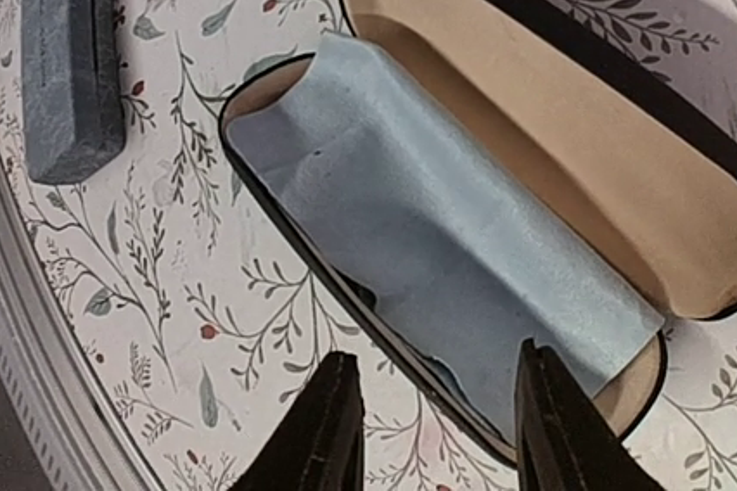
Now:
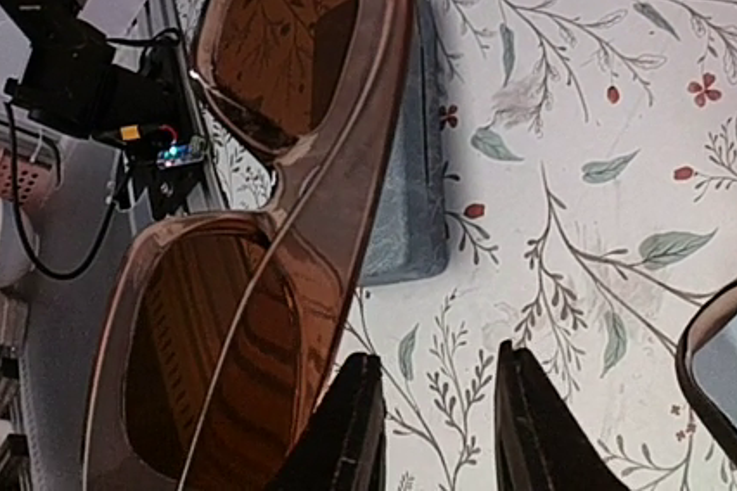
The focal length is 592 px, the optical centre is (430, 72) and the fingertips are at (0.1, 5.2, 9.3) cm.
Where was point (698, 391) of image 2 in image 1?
[232, 152]
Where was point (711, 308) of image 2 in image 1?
[261, 82]
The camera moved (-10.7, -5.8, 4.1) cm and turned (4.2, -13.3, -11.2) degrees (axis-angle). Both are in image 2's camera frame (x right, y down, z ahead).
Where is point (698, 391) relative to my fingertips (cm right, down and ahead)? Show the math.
Match in image 1: (232, 152)
Lens distortion: too large to triangulate
Estimated depth ≈ 14.4 cm
Right of the camera ≈ 7.9 cm
Down from the camera ≈ 9.4 cm
Offset = (right, down, depth) − fingertips = (7.9, 9.4, 14.4) − (0.1, 5.2, 9.3) = (7.8, 4.2, 5.1) cm
Is that point where the fingertips would close? no
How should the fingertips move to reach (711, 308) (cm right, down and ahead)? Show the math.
Match in image 1: (261, 82)
Lens distortion: too large to triangulate
Estimated depth ≈ 16.7 cm
Right of the camera ≈ 9.2 cm
Down from the camera ≈ 7.7 cm
Offset = (right, down, depth) − fingertips = (9.2, 7.7, 16.7) − (0.1, 5.2, 9.3) = (9.1, 2.5, 7.4) cm
Is that point where the fingertips would close? no
